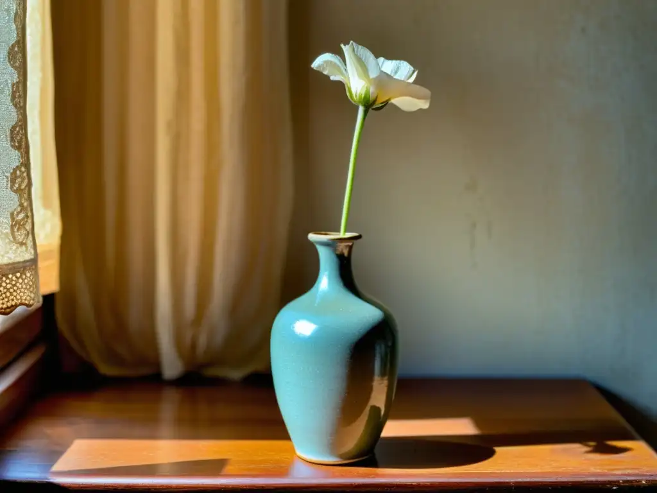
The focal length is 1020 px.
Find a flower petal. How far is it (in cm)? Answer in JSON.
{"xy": [401, 92], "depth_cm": 70.6}
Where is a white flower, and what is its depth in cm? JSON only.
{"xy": [374, 79], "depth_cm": 70.2}
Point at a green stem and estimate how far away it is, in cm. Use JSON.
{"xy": [353, 167], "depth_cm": 73.0}
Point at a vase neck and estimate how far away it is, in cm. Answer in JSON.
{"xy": [335, 264], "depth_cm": 72.6}
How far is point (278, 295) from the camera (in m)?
0.897
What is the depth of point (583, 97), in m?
0.903
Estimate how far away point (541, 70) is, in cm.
90.1
